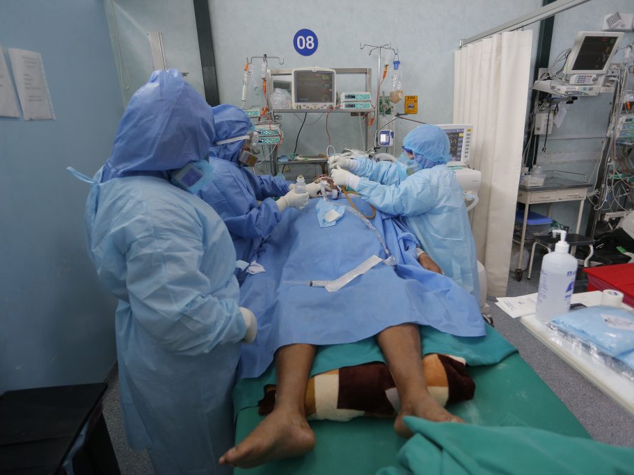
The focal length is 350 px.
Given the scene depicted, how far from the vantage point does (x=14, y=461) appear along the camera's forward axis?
0.96m

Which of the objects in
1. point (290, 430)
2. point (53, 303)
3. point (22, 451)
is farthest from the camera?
point (53, 303)

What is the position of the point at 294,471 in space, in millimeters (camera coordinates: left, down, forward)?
(51, 555, 841)

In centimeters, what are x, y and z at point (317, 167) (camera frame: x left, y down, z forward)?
(-1, -62, 314)

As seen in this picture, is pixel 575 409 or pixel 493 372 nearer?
pixel 493 372

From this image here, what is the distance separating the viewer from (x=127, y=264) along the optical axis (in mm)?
861

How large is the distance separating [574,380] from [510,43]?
217cm

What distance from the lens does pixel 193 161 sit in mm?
1046

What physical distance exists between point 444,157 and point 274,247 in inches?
44.7

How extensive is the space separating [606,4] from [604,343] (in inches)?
155

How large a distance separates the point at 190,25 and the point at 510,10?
8.90 ft

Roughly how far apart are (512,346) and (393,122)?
96.6 inches

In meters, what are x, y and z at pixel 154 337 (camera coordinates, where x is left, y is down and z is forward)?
(0.41, 0.25, 0.91)

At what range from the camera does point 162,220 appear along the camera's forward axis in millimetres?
864

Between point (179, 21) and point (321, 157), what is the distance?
1.45 meters

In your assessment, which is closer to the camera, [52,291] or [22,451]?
[22,451]

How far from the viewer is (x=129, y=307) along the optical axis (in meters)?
1.05

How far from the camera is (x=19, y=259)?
1417 mm

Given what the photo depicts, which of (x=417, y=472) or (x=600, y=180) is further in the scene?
(x=600, y=180)

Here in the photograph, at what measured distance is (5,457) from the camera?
98cm

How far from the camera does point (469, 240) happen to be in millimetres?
1923

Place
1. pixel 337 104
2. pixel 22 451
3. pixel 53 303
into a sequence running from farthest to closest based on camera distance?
pixel 337 104 → pixel 53 303 → pixel 22 451

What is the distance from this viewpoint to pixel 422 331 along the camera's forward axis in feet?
3.90
